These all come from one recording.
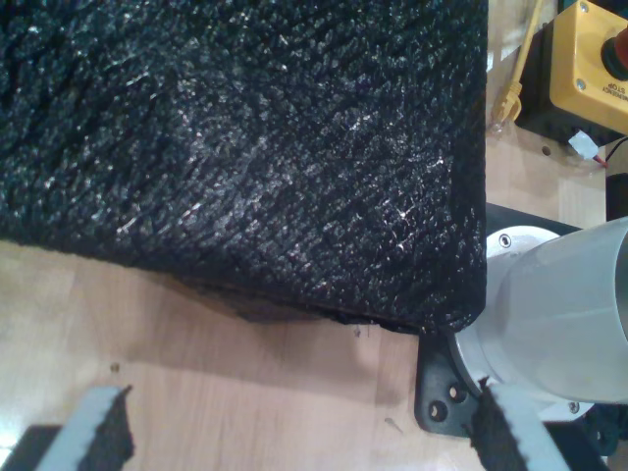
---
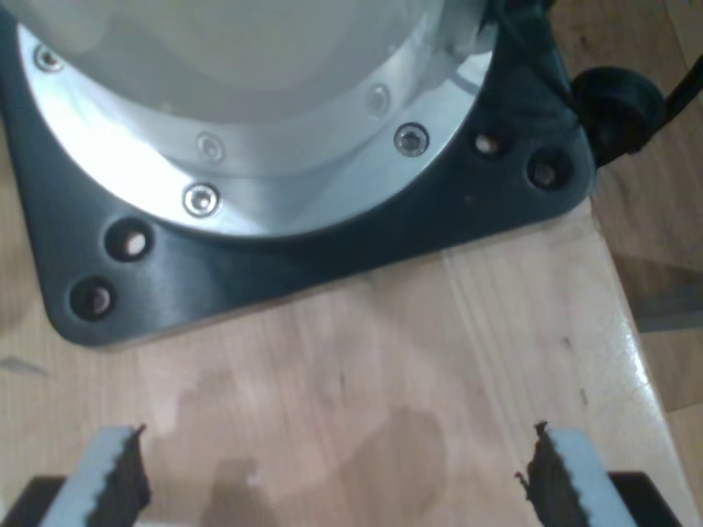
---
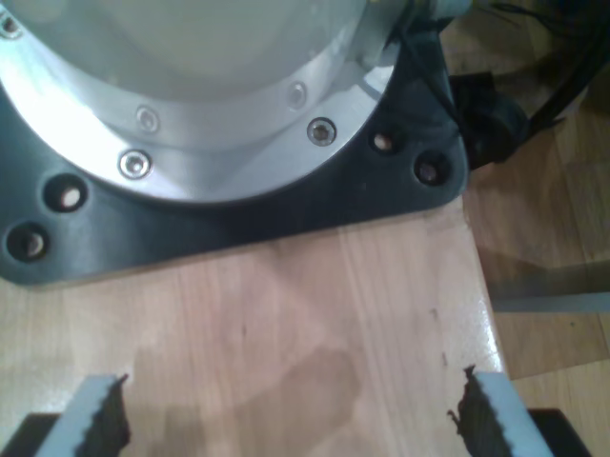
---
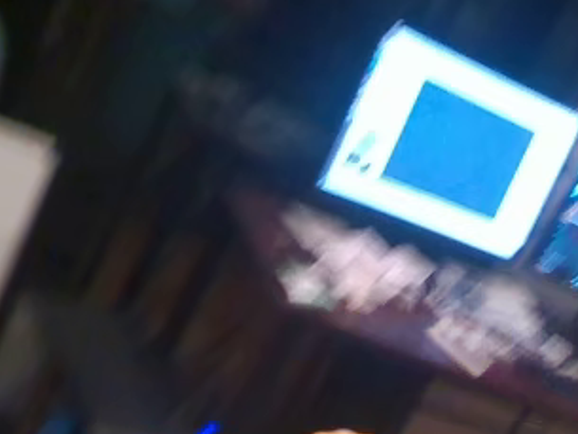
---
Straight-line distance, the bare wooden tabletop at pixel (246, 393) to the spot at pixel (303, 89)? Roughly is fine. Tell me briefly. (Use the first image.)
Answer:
Roughly 16 cm.
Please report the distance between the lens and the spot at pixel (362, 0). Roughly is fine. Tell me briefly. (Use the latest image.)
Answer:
Depth: 269 cm.
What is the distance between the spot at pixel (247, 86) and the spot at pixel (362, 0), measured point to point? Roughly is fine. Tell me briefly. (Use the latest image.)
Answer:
Just about 33 cm.
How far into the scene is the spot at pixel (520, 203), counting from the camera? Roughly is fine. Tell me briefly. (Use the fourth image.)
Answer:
Around 233 cm.
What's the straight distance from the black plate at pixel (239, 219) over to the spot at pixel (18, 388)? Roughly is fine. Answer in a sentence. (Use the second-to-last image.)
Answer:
The distance is about 8 cm.
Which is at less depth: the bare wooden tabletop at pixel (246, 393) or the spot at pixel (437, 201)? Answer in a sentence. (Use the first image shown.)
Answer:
It's the spot at pixel (437, 201).
